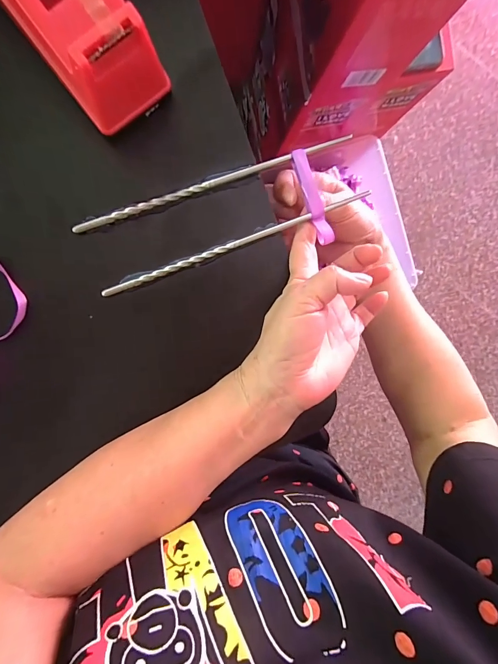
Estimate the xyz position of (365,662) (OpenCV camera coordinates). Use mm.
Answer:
(56, 160, 165)

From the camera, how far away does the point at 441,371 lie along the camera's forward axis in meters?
0.332

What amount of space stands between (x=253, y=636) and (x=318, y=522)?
0.073m

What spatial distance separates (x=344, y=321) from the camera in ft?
0.869

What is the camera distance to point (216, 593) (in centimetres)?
20.4

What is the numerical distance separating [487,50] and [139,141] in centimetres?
146.2

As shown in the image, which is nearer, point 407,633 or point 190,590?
point 407,633

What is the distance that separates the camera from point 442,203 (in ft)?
3.658

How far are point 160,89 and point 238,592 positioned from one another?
0.331 meters

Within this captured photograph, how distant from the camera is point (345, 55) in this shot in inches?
13.91

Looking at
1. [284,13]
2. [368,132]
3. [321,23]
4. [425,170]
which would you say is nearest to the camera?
[321,23]

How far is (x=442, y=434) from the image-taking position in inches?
12.74

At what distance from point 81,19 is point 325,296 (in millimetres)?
205

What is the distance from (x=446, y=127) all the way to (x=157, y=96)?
1225 mm

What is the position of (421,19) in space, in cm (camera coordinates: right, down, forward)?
(16.5, -29.8, 32.5)

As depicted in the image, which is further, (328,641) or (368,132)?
(368,132)

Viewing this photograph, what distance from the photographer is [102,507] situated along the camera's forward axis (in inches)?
8.50

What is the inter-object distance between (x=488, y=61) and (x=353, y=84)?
1165mm

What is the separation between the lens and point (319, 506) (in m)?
0.258

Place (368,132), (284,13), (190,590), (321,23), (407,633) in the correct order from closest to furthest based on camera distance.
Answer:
(407,633)
(190,590)
(321,23)
(284,13)
(368,132)

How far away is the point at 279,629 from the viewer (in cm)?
18.6

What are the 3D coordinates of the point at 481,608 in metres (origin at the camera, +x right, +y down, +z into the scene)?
(0.121, 0.144, 0.177)
